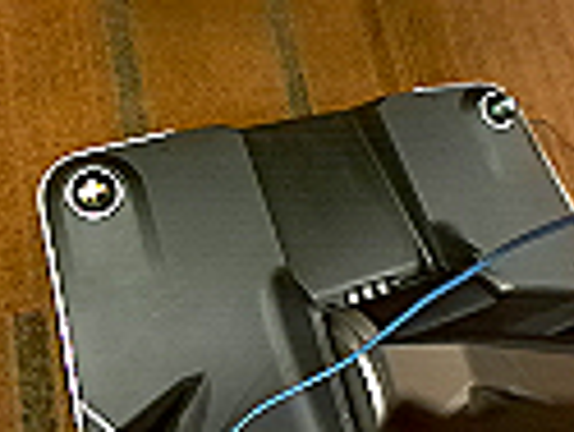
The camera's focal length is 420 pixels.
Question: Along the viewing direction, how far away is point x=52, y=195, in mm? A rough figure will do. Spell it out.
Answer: Four hundred thirteen millimetres

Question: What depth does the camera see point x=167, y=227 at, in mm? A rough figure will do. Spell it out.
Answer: Four hundred thirty-three millimetres

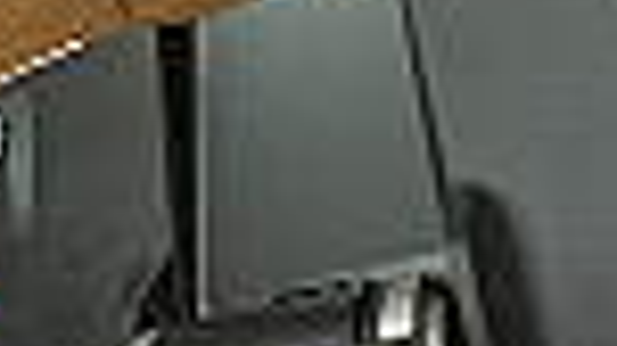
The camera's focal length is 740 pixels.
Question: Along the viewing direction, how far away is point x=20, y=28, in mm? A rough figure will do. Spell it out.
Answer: Nine hundred fifty-four millimetres

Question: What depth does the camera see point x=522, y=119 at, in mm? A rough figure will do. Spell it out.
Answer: Four hundred nineteen millimetres

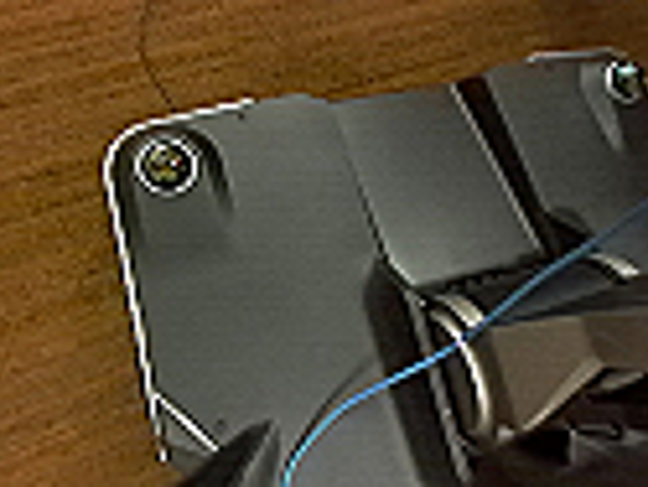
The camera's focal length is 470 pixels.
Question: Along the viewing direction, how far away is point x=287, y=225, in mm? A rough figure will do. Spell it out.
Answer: Four hundred forty-two millimetres

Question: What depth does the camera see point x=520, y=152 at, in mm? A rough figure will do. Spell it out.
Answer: Five hundred fifteen millimetres

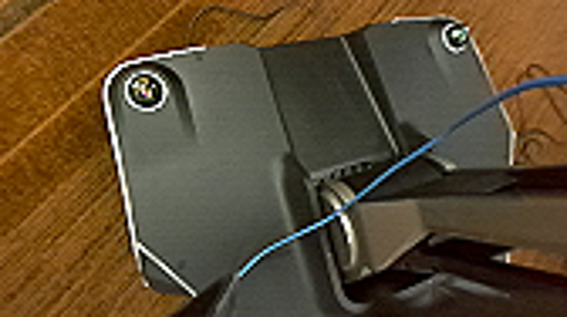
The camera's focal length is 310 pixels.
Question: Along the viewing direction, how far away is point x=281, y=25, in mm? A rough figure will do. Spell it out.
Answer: Seven hundred ninety-one millimetres

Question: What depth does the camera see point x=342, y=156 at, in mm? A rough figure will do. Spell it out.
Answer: Four hundred eighty-seven millimetres

